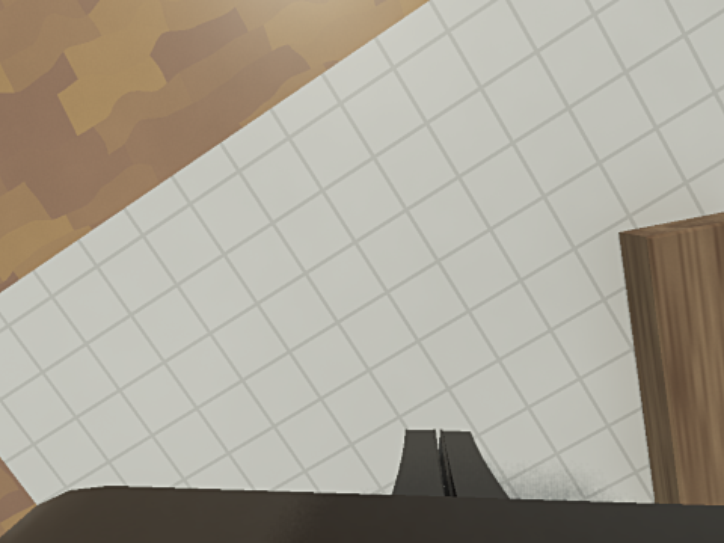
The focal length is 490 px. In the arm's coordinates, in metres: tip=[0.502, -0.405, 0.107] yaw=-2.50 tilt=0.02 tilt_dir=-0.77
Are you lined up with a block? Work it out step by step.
Block: pixel (712, 359)
Where the gripper would land: (424, 360)
Error right in the image ≈ 0.096 m
Error up in the image ≈ 0.010 m
Image right, in the arm's axes = (cos(yaw), sin(yaw)) = (cos(-2.50), sin(-2.50)) = (-0.801, -0.598)
Image up, in the arm's axes = (-sin(yaw), cos(yaw)) = (0.598, -0.801)
Move = error right * image right + error up * image up = 0.096 * (-0.801, -0.598) + 0.010 * (0.598, -0.801) = (-0.071, -0.065) m
New position = tip + move = (0.502, -0.405) + (-0.071, -0.065) = (0.431, -0.470) m
Distance to move = sqrt((-0.071)^2 + (-0.065)^2) = 0.096 m
Lined up (within 0.02 m)? 0.096 >= 0.02, so no
